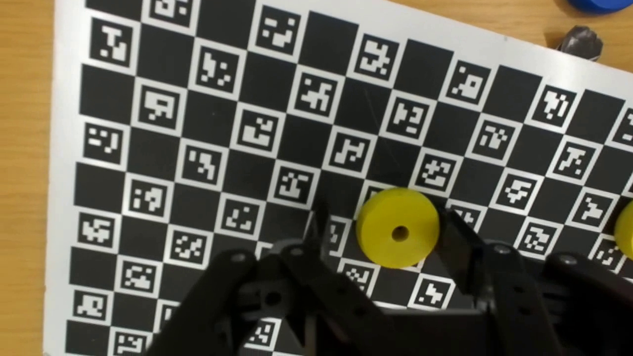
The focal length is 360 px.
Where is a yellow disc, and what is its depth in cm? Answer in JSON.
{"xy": [398, 218], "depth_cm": 15.8}
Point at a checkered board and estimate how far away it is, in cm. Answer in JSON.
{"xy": [245, 108], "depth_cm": 14.9}
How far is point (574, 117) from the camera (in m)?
0.158
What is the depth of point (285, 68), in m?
0.145
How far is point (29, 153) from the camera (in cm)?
16.1
